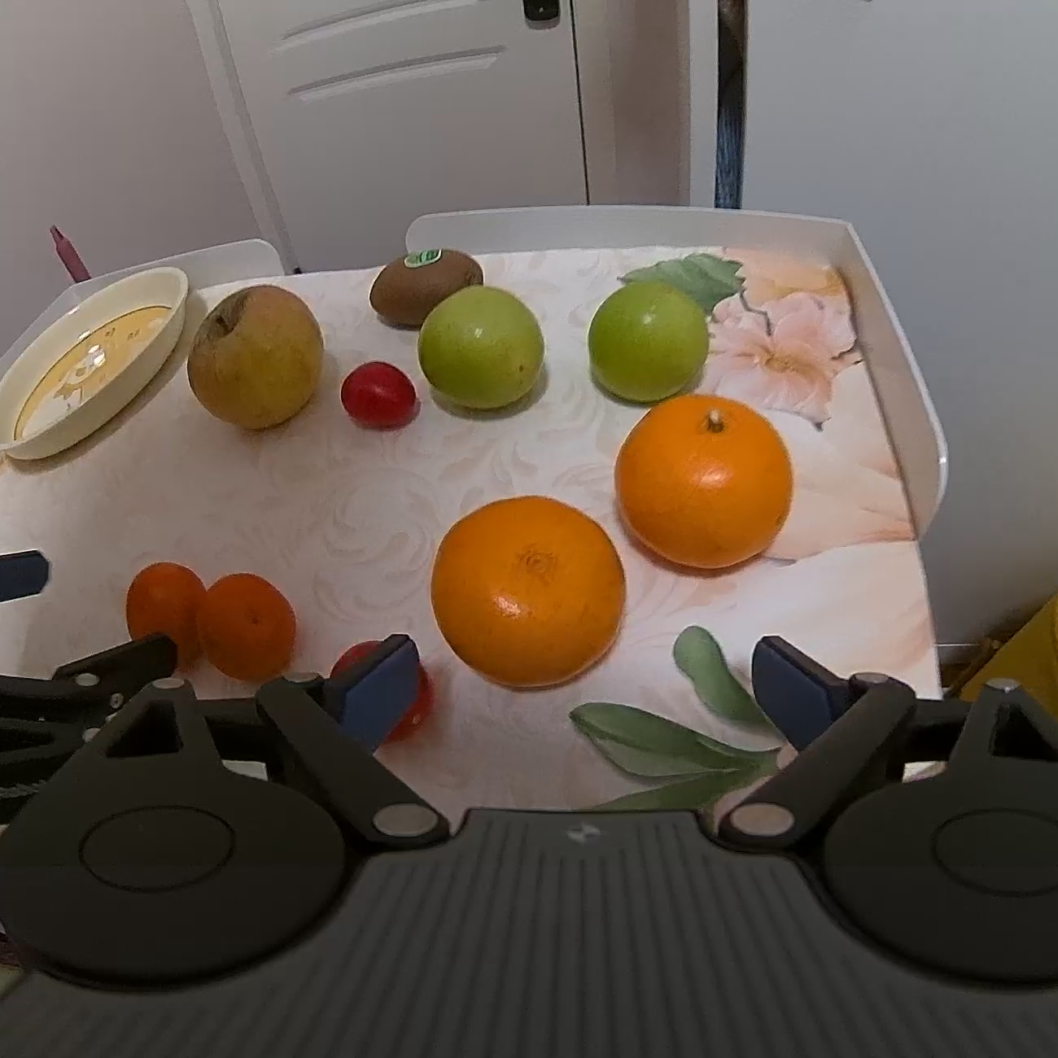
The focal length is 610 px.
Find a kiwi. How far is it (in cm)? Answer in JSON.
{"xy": [427, 287], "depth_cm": 29.7}
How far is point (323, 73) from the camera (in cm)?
94.4
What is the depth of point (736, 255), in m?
0.324
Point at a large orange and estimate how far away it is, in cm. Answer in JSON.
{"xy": [529, 591], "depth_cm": 16.3}
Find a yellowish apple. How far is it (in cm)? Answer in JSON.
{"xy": [256, 356], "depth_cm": 23.9}
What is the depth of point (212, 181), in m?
1.036
